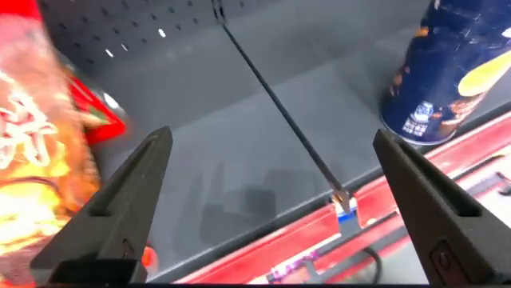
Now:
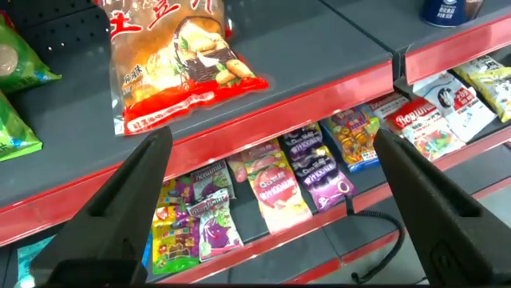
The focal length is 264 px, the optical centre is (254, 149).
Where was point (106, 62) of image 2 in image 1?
out of view
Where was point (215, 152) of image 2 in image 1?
out of view
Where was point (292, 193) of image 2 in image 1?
hidden
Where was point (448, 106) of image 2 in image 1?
hidden
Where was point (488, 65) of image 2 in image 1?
hidden
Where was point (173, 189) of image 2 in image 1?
hidden
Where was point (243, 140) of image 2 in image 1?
out of view
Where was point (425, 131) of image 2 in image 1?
hidden
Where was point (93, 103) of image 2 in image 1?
out of view
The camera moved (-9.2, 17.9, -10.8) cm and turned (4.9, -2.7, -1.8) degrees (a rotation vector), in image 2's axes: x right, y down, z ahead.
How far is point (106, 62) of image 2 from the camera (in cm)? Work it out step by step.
Match in image 1: out of view, so can't triangulate
Depth by eye ≈ 43.1 cm
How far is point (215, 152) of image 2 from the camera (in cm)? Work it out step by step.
Match in image 1: out of view, so can't triangulate
Depth by eye ≈ 30.9 cm
